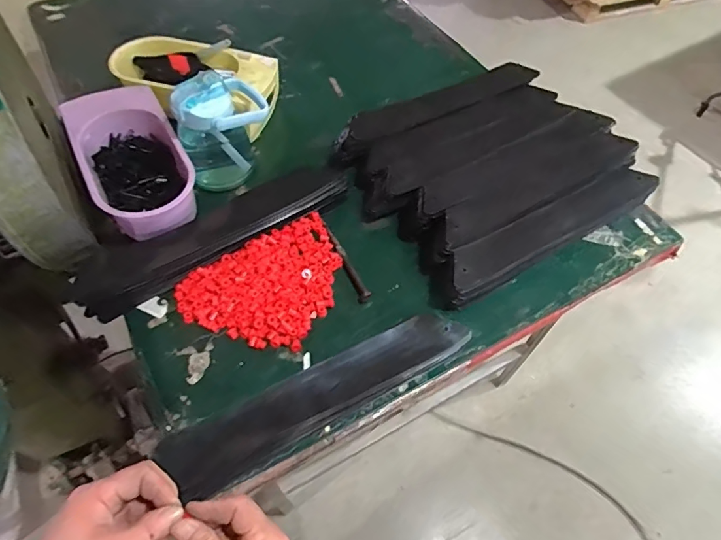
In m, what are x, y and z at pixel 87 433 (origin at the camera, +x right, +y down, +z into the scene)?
(-0.562, 0.334, 0.985)

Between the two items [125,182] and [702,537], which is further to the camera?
[702,537]

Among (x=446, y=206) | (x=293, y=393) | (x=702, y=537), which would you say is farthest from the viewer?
(x=702, y=537)

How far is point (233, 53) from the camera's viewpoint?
88.8cm

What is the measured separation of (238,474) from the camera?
1.757 feet

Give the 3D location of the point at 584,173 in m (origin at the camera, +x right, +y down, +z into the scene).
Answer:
(0.366, -0.159, 0.769)

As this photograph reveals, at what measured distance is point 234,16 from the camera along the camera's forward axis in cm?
111.4

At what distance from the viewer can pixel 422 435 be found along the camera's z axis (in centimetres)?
136.4

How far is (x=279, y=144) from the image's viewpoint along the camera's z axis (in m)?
0.904

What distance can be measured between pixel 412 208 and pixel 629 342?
1.212 m

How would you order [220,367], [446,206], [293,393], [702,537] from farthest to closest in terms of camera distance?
[702,537] → [446,206] → [220,367] → [293,393]

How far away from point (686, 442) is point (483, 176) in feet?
3.687

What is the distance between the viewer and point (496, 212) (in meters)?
0.717

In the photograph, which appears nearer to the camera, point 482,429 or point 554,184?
point 554,184

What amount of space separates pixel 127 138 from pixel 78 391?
508 mm

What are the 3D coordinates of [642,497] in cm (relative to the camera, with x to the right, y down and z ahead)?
(75.8, 61.0, 127.7)

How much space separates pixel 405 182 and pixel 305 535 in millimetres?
956

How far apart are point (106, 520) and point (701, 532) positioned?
144.4cm

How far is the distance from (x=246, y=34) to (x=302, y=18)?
0.467 ft

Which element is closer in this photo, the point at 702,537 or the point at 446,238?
the point at 446,238

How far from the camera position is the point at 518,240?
69.2 centimetres

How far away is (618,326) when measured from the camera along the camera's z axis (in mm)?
1599

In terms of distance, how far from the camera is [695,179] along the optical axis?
1995 millimetres
